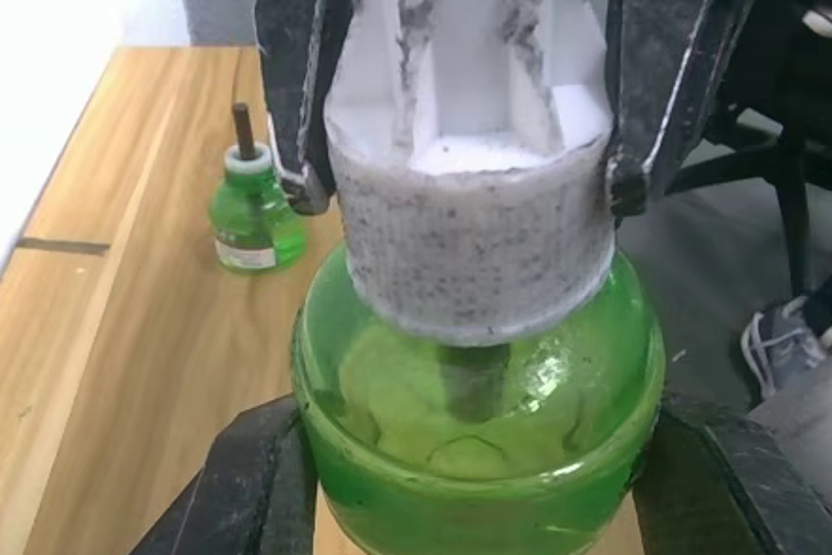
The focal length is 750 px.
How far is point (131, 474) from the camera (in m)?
0.264
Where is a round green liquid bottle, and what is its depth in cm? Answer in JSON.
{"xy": [476, 465], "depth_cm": 7.3}
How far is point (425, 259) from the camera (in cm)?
6.1
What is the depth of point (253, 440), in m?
0.080
